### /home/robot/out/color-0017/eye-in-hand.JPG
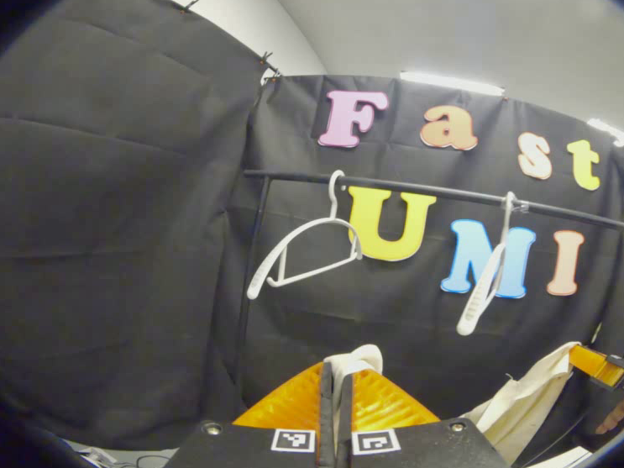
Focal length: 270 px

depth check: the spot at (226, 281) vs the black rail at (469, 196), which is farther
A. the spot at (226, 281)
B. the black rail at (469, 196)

A

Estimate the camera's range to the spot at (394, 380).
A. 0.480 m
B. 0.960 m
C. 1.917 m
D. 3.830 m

B

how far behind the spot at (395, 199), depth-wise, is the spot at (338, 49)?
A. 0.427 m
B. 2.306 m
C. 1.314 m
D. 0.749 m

C

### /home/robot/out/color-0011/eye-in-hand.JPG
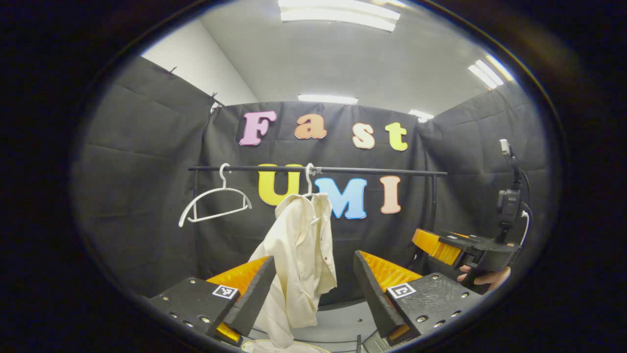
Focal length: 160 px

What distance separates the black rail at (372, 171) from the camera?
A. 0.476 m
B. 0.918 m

A

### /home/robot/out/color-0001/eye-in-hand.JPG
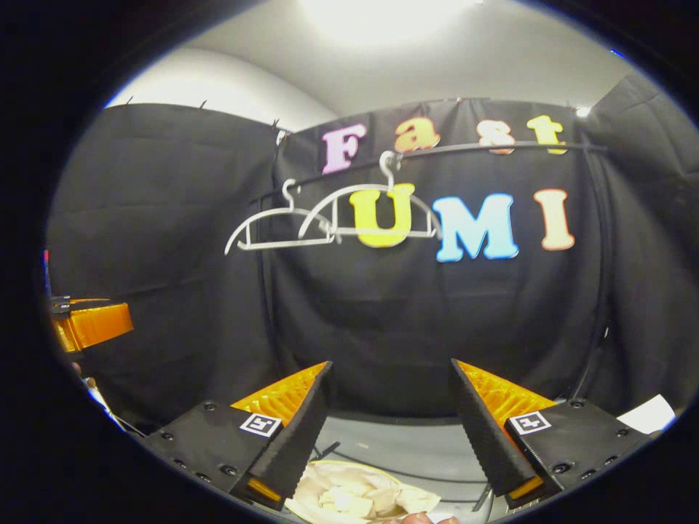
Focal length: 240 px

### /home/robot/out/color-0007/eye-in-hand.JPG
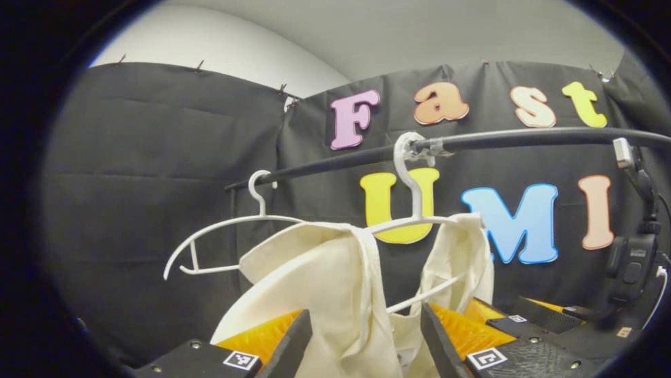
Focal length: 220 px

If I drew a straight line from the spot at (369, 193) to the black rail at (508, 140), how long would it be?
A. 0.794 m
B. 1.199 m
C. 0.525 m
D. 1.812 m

A

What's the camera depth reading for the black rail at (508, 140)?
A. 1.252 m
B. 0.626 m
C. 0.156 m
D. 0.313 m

C

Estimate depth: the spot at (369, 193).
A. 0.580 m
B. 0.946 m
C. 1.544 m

B

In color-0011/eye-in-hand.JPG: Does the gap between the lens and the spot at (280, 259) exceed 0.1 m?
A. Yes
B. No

A

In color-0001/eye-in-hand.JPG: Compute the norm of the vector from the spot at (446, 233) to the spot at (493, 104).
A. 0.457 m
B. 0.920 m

B

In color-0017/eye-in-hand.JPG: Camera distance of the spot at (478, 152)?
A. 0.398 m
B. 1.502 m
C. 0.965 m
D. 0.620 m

C

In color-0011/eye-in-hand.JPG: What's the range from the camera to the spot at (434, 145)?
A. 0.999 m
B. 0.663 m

A

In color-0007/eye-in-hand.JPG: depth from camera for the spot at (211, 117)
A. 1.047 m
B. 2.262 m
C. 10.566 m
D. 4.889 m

A

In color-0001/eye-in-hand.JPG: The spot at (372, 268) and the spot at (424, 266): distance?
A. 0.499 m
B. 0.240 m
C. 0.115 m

B

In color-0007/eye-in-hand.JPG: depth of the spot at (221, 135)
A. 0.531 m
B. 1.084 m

B

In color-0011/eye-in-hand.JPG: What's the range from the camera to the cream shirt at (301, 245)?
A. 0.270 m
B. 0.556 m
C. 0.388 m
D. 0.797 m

C

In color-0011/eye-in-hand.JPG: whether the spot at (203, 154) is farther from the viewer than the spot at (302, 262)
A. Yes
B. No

A

